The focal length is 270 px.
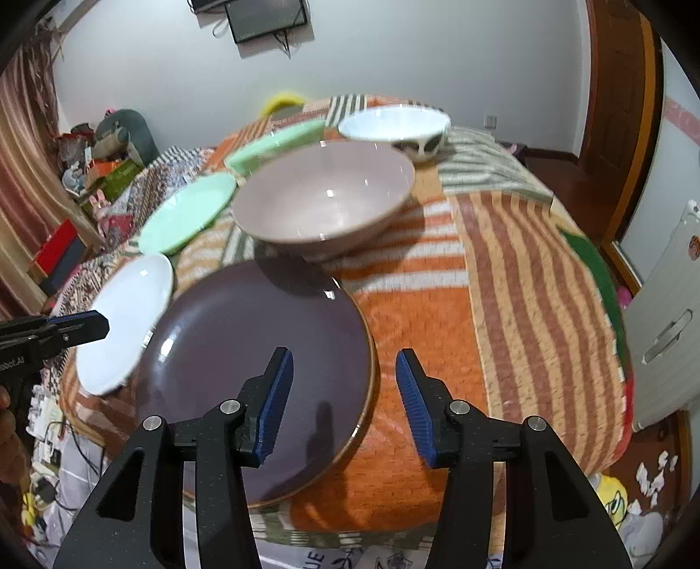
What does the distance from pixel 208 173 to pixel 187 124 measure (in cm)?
130.1

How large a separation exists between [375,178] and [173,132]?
1768 mm

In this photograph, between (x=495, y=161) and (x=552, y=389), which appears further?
(x=495, y=161)

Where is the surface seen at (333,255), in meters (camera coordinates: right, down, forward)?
(-0.007, -0.027, 0.204)

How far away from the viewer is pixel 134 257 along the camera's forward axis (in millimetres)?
336

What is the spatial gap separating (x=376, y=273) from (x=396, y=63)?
5.039 feet

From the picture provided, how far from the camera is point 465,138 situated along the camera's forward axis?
0.323 meters

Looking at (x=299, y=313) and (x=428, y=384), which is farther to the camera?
(x=299, y=313)

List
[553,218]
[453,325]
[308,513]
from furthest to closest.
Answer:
[553,218]
[453,325]
[308,513]

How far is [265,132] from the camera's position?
2.185 ft

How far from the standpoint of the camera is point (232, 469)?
5.4cm

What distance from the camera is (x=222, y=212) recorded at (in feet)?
1.044

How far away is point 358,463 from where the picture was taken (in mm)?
130

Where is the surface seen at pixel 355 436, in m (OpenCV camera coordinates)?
(0.007, 0.084, 0.140)

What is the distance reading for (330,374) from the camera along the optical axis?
0.524 ft

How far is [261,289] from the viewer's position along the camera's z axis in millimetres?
211

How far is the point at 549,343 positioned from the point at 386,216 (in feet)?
0.476

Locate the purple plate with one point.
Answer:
[262,363]
